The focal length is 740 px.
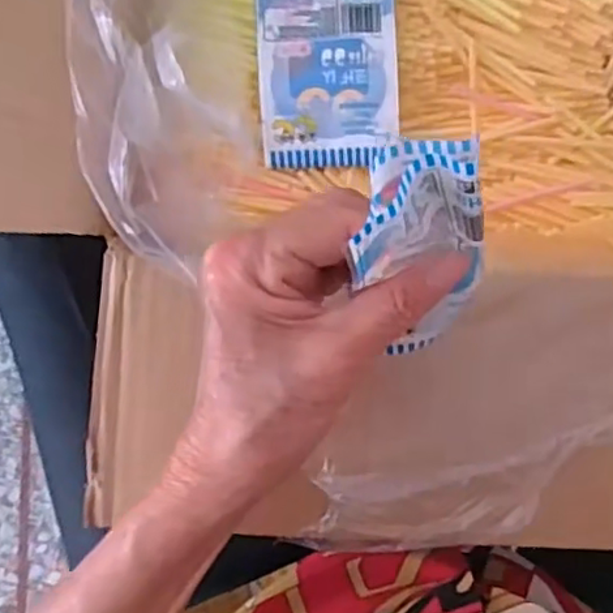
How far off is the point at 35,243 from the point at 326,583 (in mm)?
291

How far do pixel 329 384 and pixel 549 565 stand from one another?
30.0 cm

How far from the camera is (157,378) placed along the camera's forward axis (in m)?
0.362

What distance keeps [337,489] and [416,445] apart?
0.041 m

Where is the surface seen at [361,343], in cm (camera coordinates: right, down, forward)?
(1.9, 1.3, 25.2)

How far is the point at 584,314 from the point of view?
1.119ft

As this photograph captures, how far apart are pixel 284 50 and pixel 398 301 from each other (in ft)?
0.615

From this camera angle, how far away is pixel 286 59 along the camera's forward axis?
0.382m

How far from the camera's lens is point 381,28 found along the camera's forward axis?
1.241ft

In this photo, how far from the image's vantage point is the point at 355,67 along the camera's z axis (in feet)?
1.242

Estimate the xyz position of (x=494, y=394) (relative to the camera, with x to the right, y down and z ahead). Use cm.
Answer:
(8.4, 3.9, 32.6)

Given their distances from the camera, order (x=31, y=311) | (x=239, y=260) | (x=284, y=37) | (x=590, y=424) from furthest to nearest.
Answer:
(x=31, y=311), (x=284, y=37), (x=590, y=424), (x=239, y=260)

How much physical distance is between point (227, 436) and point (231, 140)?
0.552 feet

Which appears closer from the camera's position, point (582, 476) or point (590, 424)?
point (590, 424)

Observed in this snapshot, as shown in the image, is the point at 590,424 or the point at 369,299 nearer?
the point at 369,299

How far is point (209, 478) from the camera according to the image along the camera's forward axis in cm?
26.2

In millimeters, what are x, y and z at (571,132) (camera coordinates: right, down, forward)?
(144, -95, 396)

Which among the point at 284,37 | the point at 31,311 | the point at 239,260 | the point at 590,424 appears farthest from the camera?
the point at 31,311

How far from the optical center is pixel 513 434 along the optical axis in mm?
321

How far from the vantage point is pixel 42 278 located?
51.9 centimetres

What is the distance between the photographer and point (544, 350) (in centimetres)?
33.5

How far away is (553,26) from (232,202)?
0.193 meters

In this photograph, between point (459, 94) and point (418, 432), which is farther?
point (459, 94)
